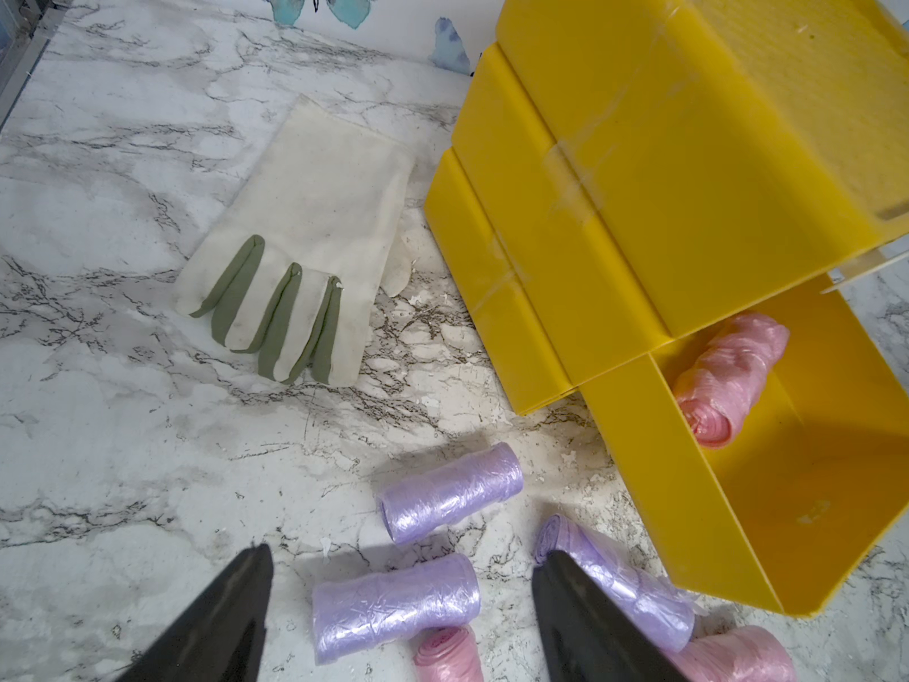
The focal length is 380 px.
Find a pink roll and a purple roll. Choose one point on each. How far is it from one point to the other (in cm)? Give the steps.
Pink roll: pixel (445, 659), depth ~ 22.2 cm
Purple roll: pixel (373, 609), depth ~ 22.1 cm
Difference in the image plane ~ 5.0 cm
Depth difference = 22.2 - 22.1 = 0.1 cm
Distance = sqrt(difference in the image plane**2 + depth difference**2) = sqrt(5.0**2 + 0.1**2) = 5.0 cm
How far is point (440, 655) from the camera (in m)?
0.223
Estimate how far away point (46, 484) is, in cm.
22.9
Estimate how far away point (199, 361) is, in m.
0.273
